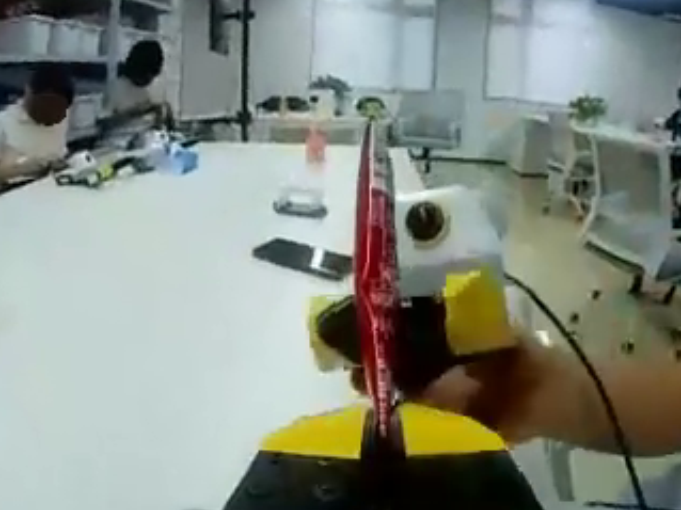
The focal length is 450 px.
depth from camera for the red pouch at x=376, y=280
12.1 cm
Check the photo: how much farther is the spot at x=511, y=190 than the table at x=135, y=344?
387.0 cm
Using depth, how far is the red pouch at x=376, y=280 from the table at x=135, y=344?
43.3 cm
Depth to the spot at x=541, y=248, please.
284.2 cm
Camera distance of the spot at x=248, y=351?
47.4 cm
What's the range from the camera to the spot at x=583, y=257?
269.2 cm
